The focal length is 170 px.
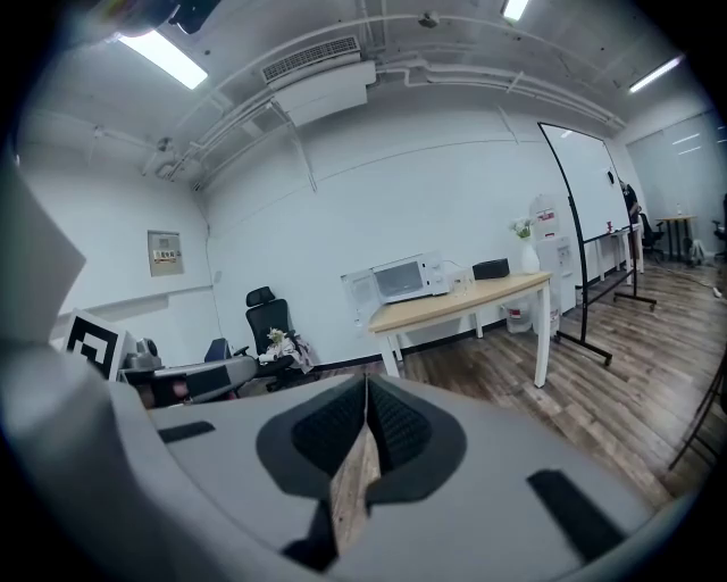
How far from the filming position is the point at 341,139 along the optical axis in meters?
1.643

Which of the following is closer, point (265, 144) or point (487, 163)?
point (487, 163)

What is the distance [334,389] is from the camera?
0.295ft

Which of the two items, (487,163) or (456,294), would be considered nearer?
(456,294)

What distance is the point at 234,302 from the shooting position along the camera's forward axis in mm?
2025

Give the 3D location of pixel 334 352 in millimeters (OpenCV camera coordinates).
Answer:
(-373, 730, 1924)

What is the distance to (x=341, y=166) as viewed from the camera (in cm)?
168.4

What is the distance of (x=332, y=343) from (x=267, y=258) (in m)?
1.286

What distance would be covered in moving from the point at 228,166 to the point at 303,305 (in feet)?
8.063

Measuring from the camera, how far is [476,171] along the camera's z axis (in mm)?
1506

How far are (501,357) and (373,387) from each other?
5.581 feet

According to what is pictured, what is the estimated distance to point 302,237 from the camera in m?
1.810

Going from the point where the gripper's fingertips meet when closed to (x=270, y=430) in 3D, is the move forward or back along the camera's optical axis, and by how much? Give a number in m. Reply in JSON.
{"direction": "back", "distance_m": 0.059}

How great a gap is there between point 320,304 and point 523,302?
218.9cm

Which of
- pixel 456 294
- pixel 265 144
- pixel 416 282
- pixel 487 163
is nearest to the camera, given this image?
pixel 456 294

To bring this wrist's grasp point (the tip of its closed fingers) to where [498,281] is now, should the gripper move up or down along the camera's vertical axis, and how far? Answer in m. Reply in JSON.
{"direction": "up", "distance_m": 0.107}

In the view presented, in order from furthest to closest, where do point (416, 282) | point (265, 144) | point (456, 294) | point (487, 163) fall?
point (265, 144) > point (487, 163) > point (416, 282) > point (456, 294)

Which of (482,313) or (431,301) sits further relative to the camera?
(482,313)

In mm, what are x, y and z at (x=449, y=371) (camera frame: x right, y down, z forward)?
(725, 704, 1334)

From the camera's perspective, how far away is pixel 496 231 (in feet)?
5.114

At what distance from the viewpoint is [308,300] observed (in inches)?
74.05

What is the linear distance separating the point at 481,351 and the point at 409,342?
0.747m

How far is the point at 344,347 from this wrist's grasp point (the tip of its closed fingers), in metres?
1.904

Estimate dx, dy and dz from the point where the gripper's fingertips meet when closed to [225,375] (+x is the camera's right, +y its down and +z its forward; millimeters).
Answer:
(-128, 29, 20)

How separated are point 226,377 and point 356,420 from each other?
133 millimetres

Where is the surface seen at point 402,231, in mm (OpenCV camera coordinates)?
(373, -610, 1683)

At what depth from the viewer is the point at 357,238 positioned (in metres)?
1.743
